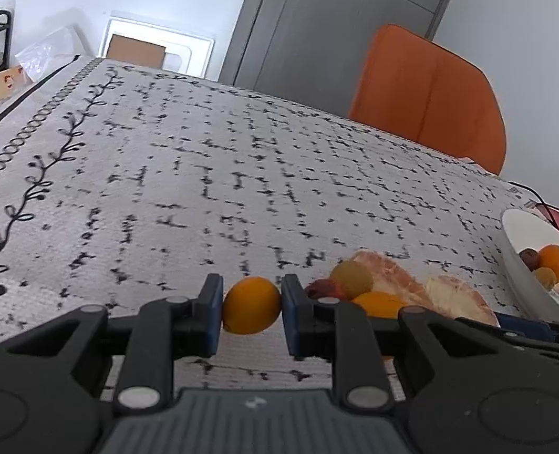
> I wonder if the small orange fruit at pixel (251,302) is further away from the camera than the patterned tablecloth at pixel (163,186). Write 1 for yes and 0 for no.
0
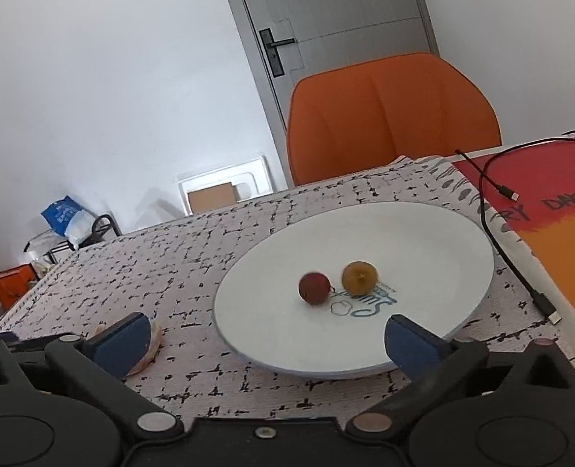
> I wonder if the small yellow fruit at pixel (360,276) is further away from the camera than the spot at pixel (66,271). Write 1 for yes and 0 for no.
0
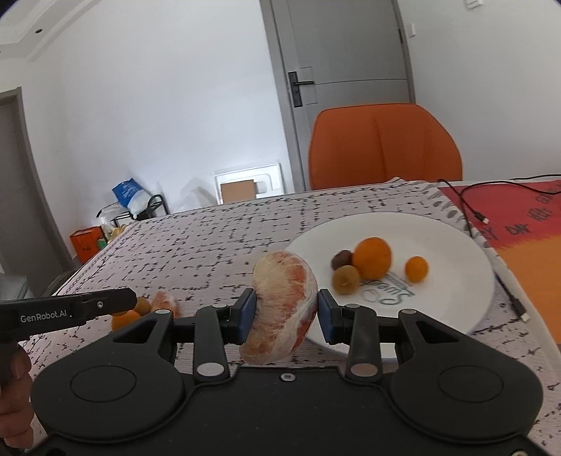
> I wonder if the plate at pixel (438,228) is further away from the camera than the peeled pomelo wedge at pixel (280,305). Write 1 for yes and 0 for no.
1
